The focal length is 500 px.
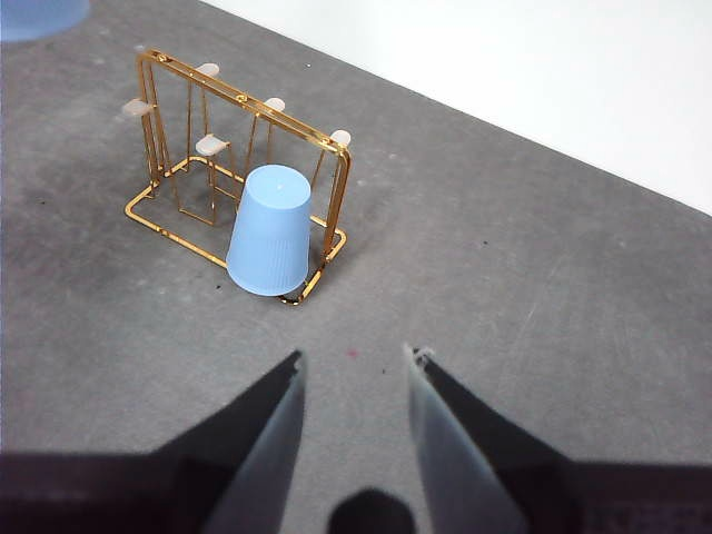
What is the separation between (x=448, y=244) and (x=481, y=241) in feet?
0.15

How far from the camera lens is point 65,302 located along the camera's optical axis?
474 mm

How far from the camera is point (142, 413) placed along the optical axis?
0.43m

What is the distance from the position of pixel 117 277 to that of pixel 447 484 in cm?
48.5

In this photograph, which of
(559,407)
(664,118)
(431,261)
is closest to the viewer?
(559,407)

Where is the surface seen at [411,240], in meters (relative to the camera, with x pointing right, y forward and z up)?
(0.058, 0.632, 0.031)

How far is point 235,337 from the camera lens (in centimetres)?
49.4

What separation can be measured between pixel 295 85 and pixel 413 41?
201 millimetres

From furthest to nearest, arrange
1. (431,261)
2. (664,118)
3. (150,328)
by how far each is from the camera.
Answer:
1. (664,118)
2. (431,261)
3. (150,328)

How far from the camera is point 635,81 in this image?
727mm

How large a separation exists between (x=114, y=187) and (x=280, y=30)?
1.477 ft

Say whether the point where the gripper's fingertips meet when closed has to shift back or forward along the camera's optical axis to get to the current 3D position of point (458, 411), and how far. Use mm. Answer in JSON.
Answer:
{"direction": "back", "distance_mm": 37}

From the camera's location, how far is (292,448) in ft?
0.37

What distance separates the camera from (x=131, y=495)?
0.171 feet

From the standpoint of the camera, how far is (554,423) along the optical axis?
1.693 feet

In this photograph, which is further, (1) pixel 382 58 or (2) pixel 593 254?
(1) pixel 382 58

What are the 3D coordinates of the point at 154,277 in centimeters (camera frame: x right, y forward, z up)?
(-21.5, 51.4, -1.3)

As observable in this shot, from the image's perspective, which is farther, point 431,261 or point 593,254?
point 593,254

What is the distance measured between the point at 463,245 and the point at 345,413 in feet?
0.93

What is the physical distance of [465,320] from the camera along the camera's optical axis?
22.52 inches

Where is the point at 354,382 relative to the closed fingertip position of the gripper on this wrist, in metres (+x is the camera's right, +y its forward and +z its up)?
(-0.010, 0.361, -0.090)

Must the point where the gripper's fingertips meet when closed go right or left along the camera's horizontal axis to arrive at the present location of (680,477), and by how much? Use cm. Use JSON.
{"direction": "right", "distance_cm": 3.6}

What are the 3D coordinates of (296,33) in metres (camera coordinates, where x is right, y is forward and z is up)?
(-0.117, 0.860, 0.395)

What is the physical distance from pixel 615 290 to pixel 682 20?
14.30 inches

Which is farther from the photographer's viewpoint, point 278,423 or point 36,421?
point 36,421

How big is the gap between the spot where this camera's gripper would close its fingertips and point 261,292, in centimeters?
36.5

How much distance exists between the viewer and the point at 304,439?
1.473 ft
